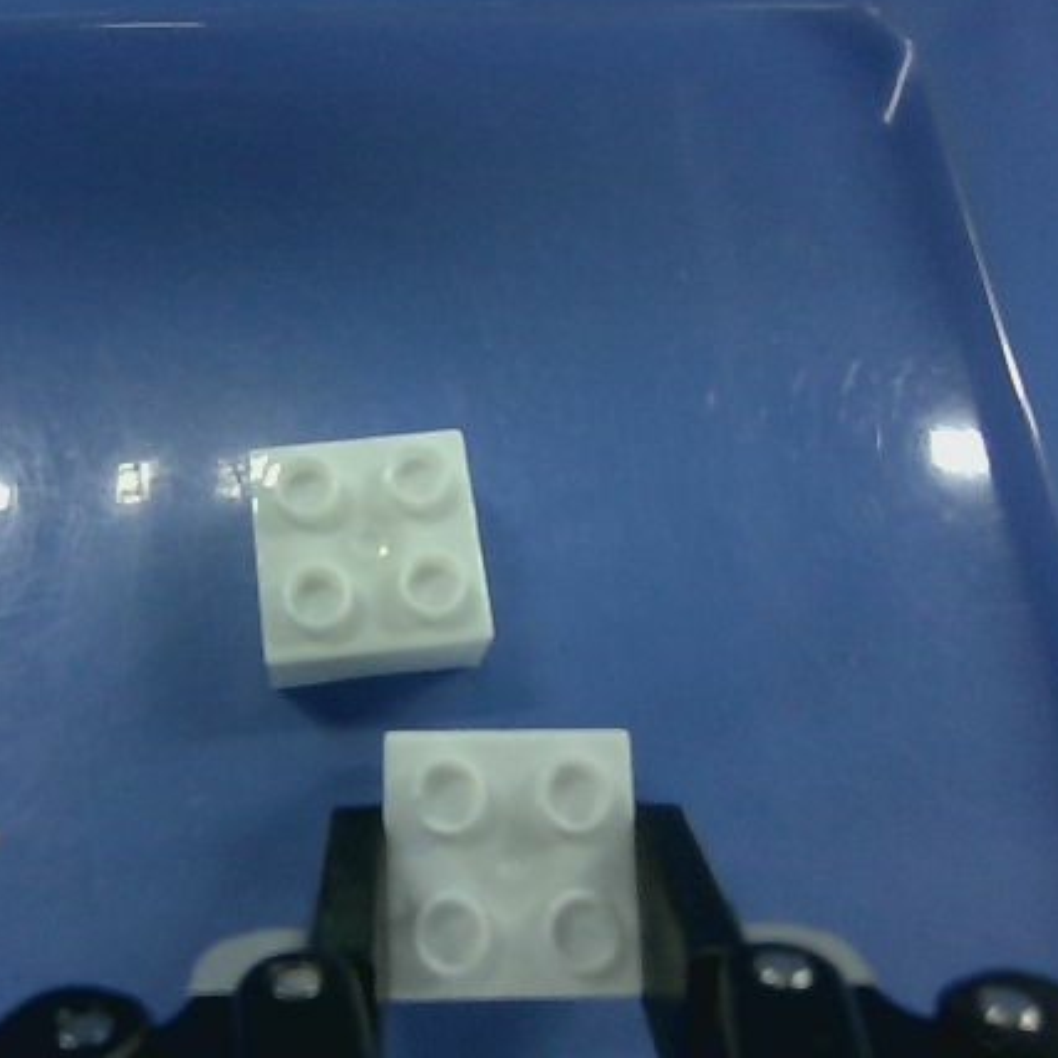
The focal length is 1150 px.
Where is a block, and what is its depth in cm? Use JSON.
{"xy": [506, 823], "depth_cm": 14.6}
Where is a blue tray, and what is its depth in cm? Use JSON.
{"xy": [771, 201], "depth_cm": 21.3}
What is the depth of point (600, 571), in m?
0.185
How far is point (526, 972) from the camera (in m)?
0.140
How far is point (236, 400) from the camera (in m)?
0.191
